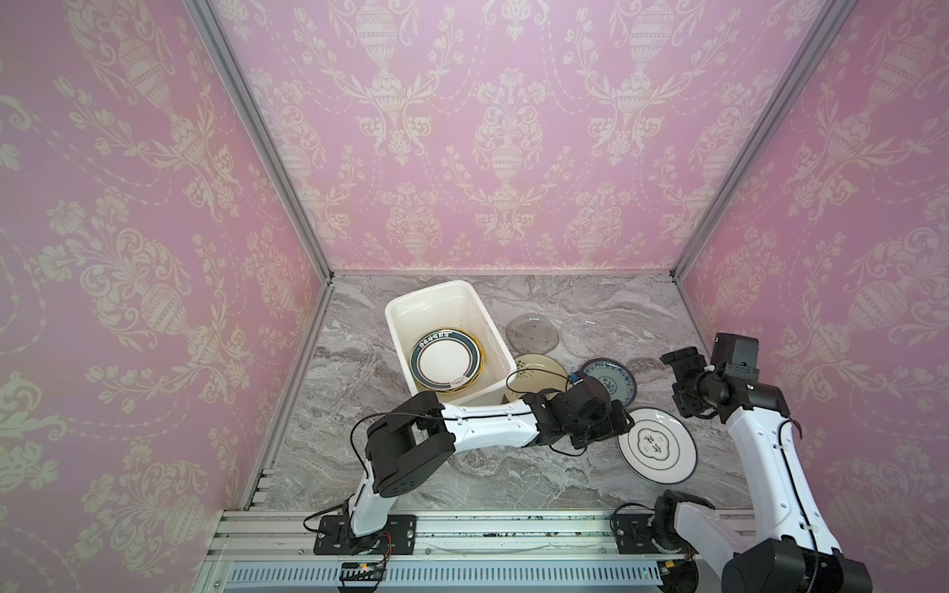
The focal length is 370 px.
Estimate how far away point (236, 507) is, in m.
0.829
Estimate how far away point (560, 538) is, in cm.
75.9
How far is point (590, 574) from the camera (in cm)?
71.7
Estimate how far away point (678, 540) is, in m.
0.690
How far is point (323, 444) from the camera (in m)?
0.881
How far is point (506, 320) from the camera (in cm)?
110.8
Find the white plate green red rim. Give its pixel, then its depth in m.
(445, 360), 0.983 m
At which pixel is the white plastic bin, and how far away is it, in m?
(452, 348), 0.998 m
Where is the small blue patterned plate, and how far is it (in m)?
(622, 383), 0.974 m
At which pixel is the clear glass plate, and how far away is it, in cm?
(529, 333), 108.2 cm
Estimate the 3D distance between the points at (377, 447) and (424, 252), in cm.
80.8
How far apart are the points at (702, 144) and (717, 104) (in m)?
0.098
